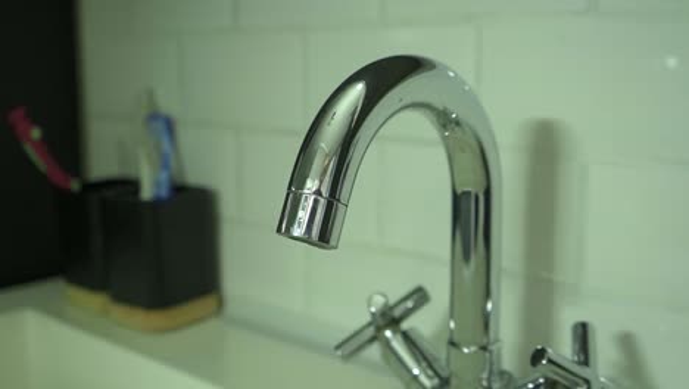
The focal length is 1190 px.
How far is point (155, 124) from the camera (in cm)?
91.8
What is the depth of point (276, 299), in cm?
89.6
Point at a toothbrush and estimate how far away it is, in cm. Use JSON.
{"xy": [156, 153], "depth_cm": 91.5}
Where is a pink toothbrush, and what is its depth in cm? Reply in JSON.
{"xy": [40, 151], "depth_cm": 99.3}
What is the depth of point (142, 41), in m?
0.964
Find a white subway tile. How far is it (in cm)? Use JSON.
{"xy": [379, 46], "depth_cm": 79.9}
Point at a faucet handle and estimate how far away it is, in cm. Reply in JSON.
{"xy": [382, 319], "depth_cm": 72.2}
